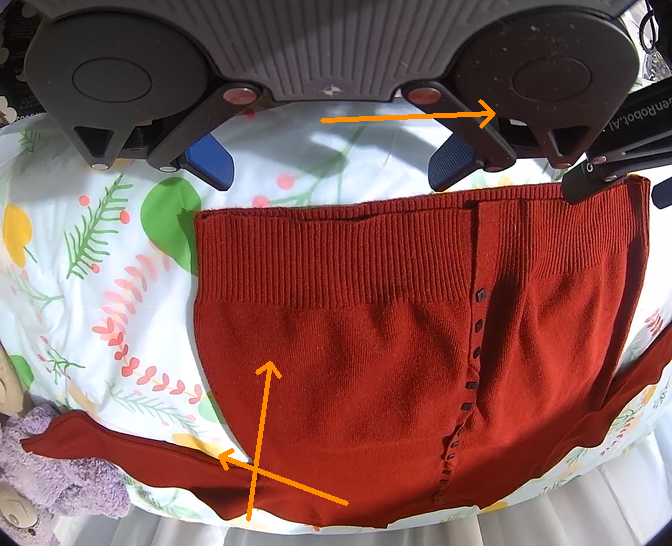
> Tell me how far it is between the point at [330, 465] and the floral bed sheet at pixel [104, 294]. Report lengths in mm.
Estimated: 277 millimeters.
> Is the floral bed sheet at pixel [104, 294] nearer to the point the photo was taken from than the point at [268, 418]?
yes
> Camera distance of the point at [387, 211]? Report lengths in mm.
That's 188 millimeters.
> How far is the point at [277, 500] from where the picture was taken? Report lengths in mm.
About 314 millimeters.
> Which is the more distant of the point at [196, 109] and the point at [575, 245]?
The point at [575, 245] is further away.
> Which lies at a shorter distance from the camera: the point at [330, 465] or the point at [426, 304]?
The point at [426, 304] is in front.
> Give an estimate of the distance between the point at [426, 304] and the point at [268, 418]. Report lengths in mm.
It's about 169 millimeters.
